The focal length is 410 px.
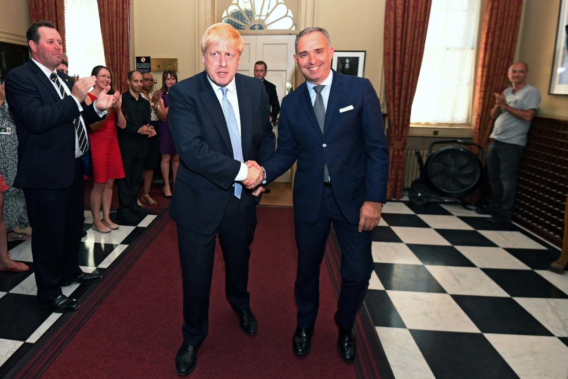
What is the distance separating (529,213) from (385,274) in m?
2.35

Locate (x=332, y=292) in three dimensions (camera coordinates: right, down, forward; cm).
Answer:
(34, 73, 288)

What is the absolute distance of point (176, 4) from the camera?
5824 mm

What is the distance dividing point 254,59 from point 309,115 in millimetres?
4387

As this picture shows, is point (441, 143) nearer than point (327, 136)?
No

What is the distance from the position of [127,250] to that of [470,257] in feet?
9.93

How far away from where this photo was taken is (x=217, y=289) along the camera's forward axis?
284 centimetres

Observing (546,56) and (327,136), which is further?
(546,56)

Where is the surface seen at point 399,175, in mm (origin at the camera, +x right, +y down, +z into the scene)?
(1598, -194, 5633)

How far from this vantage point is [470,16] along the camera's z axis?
18.2 ft

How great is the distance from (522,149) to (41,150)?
4.75 metres

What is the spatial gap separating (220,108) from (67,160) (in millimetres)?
1127

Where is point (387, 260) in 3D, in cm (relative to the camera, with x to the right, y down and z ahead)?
(89, 61, 349)

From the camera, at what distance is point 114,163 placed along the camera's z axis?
3.81 metres

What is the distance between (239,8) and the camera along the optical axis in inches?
235

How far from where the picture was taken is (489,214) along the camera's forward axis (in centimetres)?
502

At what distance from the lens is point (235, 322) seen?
2.44 meters

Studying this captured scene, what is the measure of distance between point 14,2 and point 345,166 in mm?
6046

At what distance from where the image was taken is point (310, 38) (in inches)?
70.7

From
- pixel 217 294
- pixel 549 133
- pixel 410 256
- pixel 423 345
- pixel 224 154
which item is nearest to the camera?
pixel 224 154

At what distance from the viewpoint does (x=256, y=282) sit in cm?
299

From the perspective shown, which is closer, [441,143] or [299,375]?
[299,375]

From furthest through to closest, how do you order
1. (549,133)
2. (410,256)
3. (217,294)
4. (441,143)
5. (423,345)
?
(441,143)
(549,133)
(410,256)
(217,294)
(423,345)
